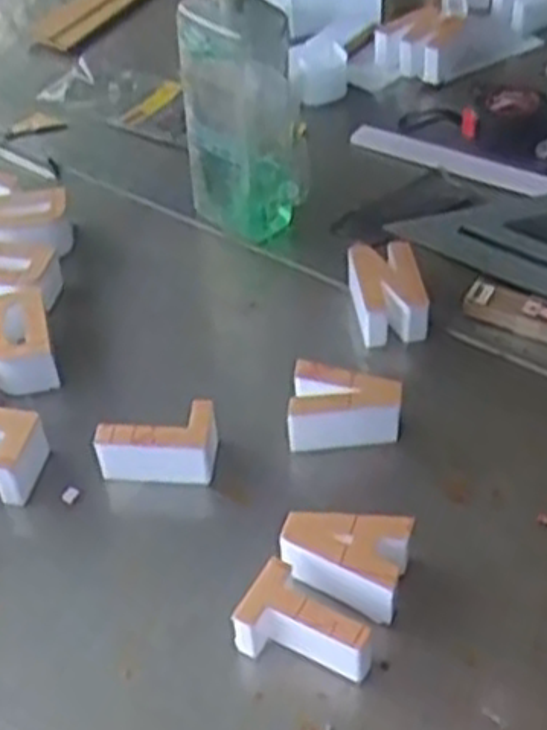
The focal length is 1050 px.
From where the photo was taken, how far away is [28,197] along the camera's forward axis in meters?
1.032

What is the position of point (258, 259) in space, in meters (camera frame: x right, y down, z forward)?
(-0.015, -0.102, 1.038)

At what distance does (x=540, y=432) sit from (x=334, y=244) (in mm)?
299

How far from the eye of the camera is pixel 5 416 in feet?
2.647

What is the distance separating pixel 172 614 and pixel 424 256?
420 mm

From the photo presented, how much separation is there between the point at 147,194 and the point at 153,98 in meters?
0.165

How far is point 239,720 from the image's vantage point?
657 millimetres

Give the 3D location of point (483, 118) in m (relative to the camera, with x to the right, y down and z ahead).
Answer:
(0.225, -0.263, 1.145)

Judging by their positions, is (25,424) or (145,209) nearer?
(25,424)

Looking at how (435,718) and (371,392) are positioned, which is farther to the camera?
(371,392)

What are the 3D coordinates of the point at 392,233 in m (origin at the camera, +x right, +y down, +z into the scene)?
(0.114, -0.125, 1.015)

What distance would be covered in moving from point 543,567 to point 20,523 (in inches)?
15.36

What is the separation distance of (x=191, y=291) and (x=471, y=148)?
0.338m

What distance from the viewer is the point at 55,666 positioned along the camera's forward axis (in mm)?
691

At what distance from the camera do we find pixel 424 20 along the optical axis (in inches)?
49.33

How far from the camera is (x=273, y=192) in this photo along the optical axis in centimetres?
101.3

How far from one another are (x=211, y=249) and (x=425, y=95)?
1.200ft

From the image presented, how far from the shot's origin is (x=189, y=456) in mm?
782

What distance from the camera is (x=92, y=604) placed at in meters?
0.734

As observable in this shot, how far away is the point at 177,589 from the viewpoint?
744mm

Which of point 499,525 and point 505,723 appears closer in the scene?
point 505,723

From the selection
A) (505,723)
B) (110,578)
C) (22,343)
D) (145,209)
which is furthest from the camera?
(145,209)

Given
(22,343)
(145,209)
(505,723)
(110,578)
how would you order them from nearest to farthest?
(505,723)
(110,578)
(22,343)
(145,209)
